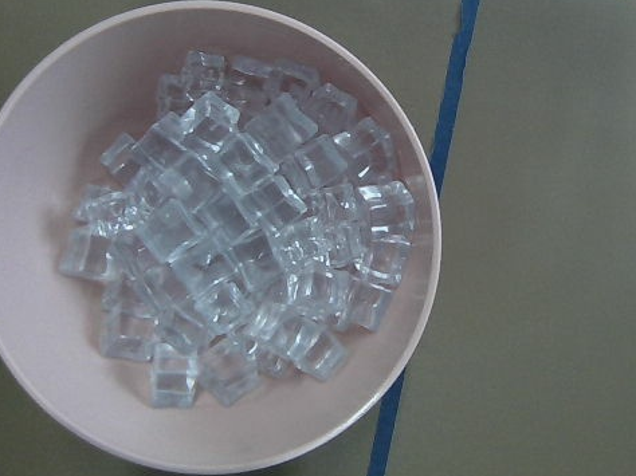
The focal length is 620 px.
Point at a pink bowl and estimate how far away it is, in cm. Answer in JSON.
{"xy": [89, 91], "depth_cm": 28.9}
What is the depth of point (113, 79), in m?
0.293
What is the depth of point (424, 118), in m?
0.355
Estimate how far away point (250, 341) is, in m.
0.309
